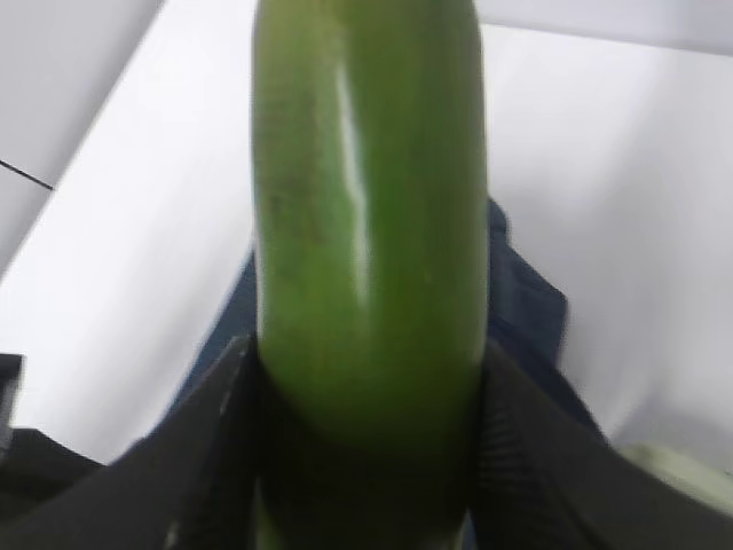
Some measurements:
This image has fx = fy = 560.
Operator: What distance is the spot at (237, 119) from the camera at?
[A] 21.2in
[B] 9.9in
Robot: [A]
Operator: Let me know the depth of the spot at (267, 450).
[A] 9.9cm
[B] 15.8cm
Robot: [A]
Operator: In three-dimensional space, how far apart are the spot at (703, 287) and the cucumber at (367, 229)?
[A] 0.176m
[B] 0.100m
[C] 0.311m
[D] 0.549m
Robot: [C]
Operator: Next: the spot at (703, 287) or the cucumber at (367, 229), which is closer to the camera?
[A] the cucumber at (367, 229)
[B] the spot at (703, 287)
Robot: [A]
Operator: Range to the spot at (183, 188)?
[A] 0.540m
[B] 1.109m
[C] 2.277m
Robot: [A]
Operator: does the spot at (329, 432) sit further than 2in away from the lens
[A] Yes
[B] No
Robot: [A]
